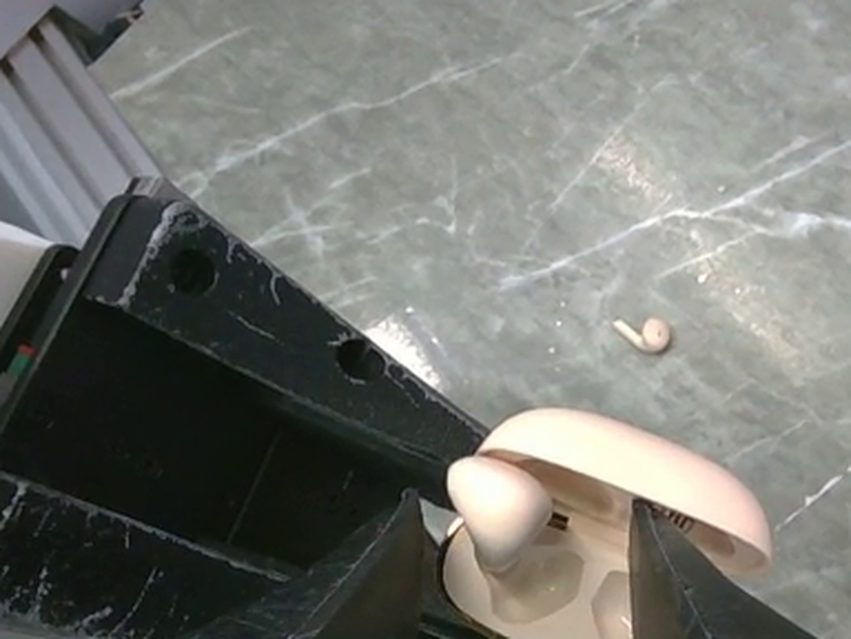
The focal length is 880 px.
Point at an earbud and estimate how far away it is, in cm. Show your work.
Location: (504, 506)
Edges: (483, 457), (522, 549)
Span in pixels = sqrt((522 - 483)**2 + (549 - 457)**2) = 100 px
Actual span ~ 1.6 cm
Depth = focal length * actual span / span in pixels = 880 * 1.6 / 100 = 14.1 cm
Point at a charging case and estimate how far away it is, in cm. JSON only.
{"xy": [597, 464], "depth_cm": 14.3}
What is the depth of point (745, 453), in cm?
45.4
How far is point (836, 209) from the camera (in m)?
0.46
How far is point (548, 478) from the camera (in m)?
0.15
